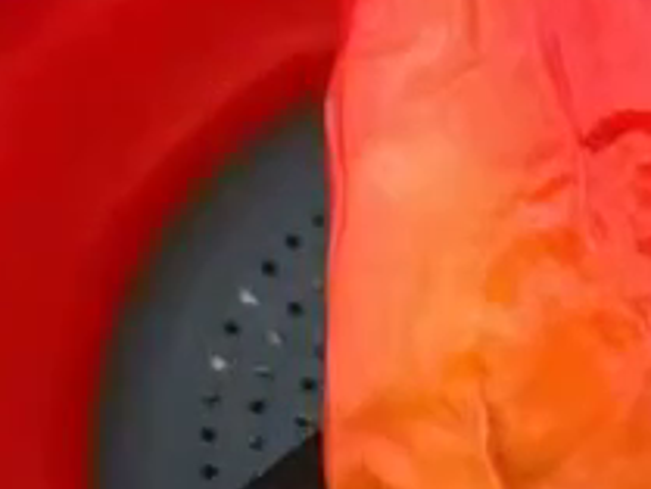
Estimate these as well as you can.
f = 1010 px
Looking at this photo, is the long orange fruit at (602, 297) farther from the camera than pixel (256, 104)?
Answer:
No.
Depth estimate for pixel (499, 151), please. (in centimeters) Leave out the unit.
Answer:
8.1
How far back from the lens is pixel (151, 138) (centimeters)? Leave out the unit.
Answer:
16.7
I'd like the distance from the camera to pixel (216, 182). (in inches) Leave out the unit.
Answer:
7.1
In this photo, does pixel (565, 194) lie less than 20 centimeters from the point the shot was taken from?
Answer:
Yes.
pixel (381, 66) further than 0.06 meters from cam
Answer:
Yes.
